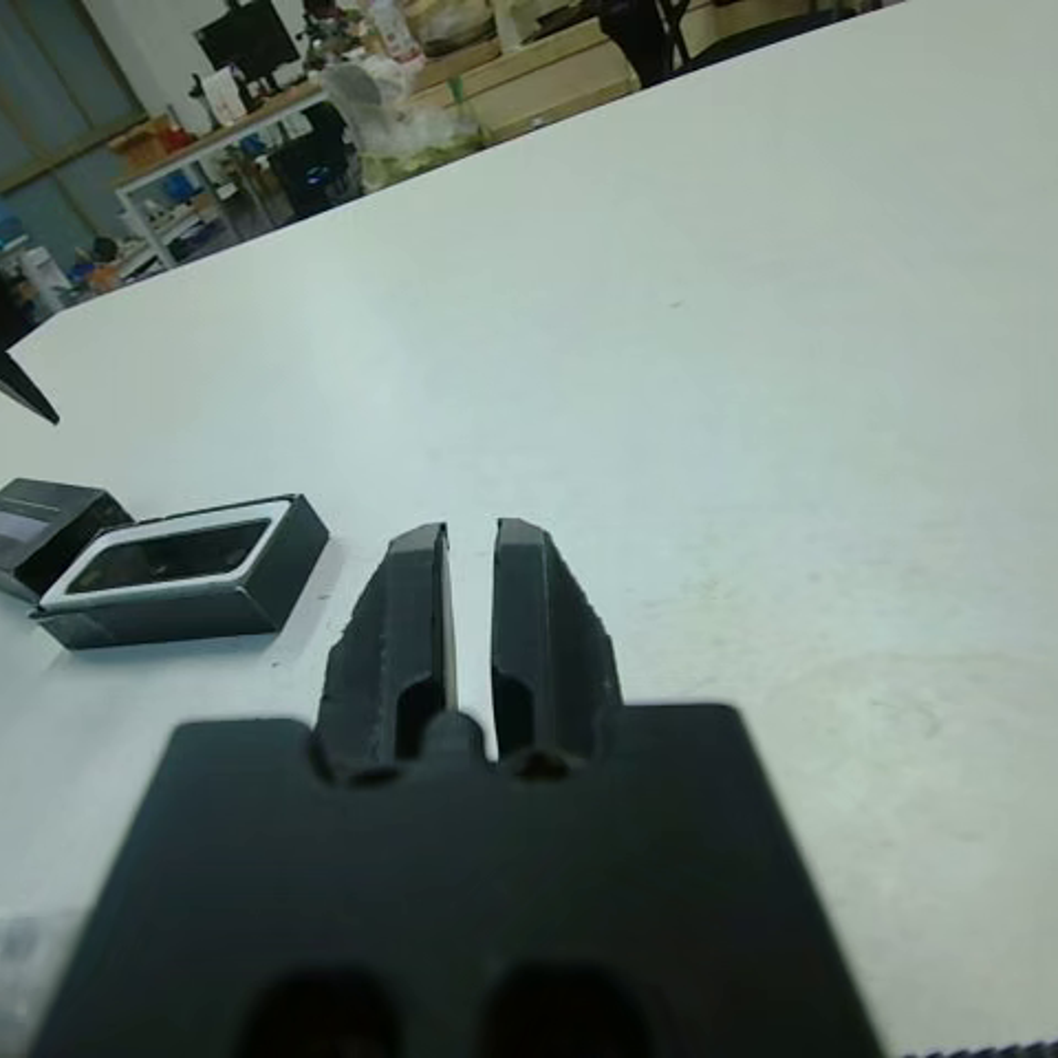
longest side of the box at x=221, y=571 (centimetres): 11
